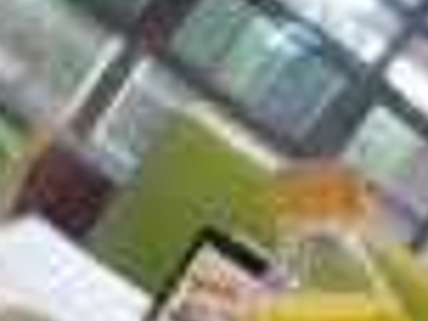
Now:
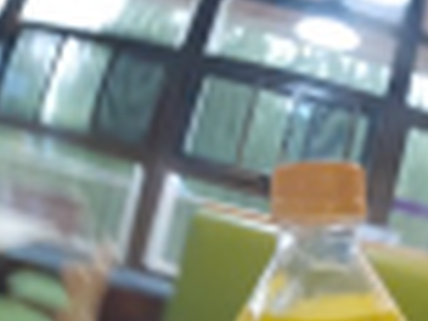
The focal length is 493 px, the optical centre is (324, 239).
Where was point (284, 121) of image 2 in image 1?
[268, 51]
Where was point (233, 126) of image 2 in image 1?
[216, 36]
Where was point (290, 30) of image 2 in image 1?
out of view
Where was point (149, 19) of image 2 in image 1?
out of view
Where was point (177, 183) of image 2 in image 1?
[144, 68]
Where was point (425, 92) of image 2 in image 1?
[403, 77]
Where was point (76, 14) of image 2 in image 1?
out of view
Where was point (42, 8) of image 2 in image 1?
out of view
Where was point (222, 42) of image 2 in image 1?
out of view
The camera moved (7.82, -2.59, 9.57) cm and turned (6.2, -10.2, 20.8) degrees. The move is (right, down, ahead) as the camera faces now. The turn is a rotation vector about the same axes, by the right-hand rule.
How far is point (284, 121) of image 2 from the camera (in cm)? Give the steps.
In image 1: (268, 51)
Lens distortion: too large to triangulate
Depth ≈ 293.6 cm
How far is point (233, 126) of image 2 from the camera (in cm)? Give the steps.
In image 1: (216, 36)
Lens distortion: too large to triangulate
Depth ≈ 290.9 cm
